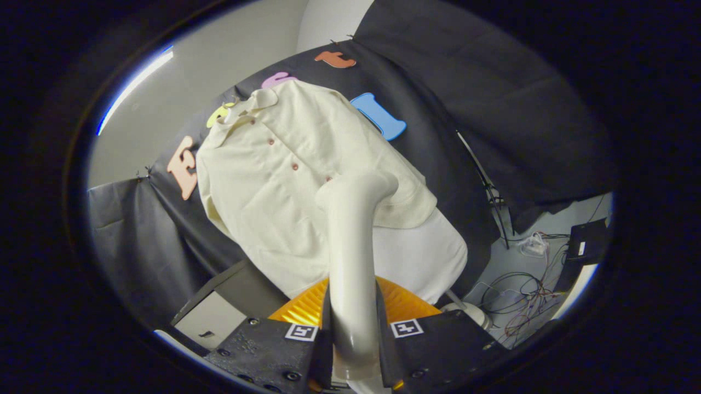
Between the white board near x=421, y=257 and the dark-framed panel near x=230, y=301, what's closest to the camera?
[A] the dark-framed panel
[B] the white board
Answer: [A]
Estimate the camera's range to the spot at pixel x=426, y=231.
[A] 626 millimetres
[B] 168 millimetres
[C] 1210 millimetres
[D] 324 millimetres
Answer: [D]
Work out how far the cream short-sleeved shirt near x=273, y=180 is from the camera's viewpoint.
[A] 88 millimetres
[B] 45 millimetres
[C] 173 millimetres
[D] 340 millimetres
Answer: [D]
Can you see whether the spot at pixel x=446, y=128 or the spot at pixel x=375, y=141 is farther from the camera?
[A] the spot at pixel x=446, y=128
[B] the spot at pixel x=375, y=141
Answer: [A]
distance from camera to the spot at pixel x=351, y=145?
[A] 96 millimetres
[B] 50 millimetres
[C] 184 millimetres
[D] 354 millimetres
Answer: [D]
